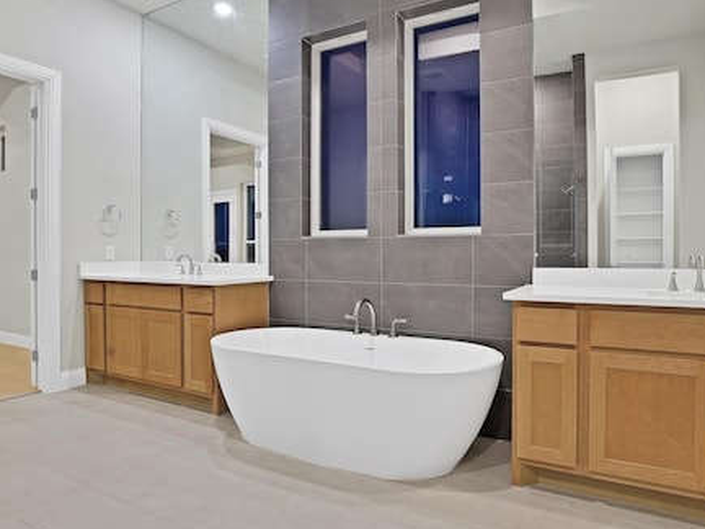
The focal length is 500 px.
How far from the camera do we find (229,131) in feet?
12.6

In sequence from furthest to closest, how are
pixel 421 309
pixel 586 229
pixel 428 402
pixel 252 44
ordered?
pixel 252 44
pixel 421 309
pixel 586 229
pixel 428 402

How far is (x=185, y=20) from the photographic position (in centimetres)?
411

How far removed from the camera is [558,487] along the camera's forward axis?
2.14 meters

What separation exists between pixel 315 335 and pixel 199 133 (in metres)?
2.00

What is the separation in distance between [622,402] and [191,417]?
2436mm

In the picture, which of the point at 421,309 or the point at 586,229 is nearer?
the point at 586,229

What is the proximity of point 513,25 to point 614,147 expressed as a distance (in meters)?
0.88

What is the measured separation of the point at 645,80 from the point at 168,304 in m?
3.06

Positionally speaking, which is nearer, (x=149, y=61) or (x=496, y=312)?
(x=496, y=312)

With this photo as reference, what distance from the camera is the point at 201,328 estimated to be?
10.6 feet

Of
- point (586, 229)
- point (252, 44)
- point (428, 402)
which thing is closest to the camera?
point (428, 402)

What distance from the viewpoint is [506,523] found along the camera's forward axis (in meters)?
1.87

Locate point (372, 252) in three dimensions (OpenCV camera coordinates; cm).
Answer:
(13, -8, 318)

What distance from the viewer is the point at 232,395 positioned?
2634mm

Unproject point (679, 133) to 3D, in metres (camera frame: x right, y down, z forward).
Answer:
(1.53, -0.62, 2.29)

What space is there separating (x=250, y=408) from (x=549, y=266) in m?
1.72

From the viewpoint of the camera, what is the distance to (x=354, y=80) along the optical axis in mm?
3408

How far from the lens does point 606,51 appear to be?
2466mm

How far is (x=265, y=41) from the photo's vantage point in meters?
3.65

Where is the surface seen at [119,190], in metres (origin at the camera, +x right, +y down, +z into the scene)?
(-1.91, -0.61, 4.14)

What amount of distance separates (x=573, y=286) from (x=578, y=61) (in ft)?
3.80

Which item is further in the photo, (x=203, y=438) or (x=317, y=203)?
(x=317, y=203)
